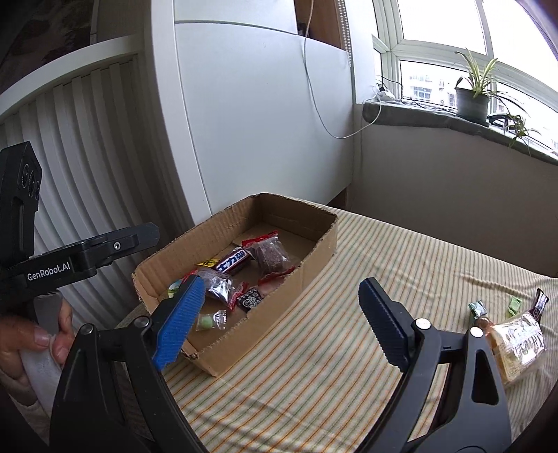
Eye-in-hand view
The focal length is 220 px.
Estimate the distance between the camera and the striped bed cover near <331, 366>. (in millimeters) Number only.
177
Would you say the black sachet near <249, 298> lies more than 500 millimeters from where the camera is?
No.
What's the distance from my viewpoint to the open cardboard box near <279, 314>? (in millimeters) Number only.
232
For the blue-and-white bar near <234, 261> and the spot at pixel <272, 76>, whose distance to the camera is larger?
spot at pixel <272, 76>
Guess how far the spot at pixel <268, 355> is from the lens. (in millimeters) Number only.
197
